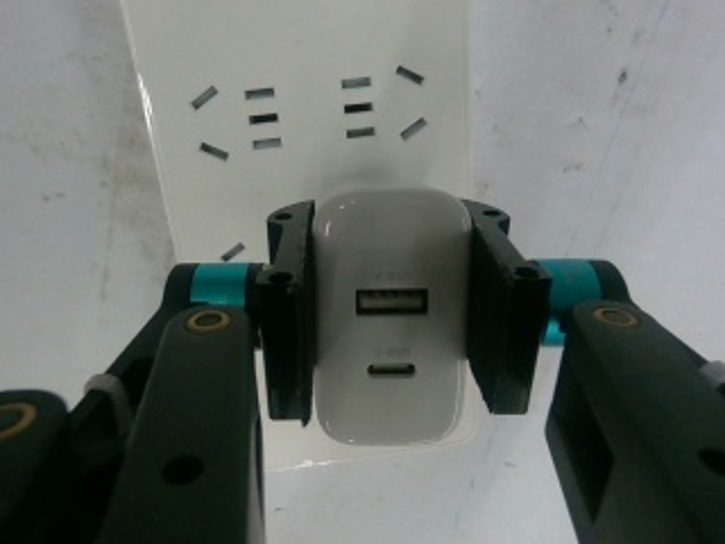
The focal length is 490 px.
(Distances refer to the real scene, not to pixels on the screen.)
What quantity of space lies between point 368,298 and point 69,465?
53 millimetres

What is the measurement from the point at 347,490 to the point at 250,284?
155mm

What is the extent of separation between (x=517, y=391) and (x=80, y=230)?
147 millimetres

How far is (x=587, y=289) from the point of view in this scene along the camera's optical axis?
0.079 meters

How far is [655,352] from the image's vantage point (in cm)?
6.5

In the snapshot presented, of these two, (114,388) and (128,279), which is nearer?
(114,388)

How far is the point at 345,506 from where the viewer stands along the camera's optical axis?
0.681ft

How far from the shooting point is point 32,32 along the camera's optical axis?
141 millimetres

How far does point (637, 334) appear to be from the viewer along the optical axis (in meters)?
0.069

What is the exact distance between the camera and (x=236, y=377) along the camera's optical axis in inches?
2.37

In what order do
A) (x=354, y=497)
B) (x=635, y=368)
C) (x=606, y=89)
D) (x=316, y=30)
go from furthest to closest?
(x=354, y=497)
(x=606, y=89)
(x=316, y=30)
(x=635, y=368)

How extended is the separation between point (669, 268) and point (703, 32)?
8.1cm

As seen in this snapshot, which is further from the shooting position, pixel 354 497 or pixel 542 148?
pixel 354 497

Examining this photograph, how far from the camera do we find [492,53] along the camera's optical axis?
6.23 inches

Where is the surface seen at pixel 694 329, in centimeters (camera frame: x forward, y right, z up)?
(20.0, 13.2, -2.3)

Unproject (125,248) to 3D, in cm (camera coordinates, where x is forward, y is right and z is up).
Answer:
(16.4, -8.1, 0.8)

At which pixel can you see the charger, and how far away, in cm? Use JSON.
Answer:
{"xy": [388, 311], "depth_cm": 8.9}

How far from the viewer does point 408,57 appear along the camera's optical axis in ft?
0.420
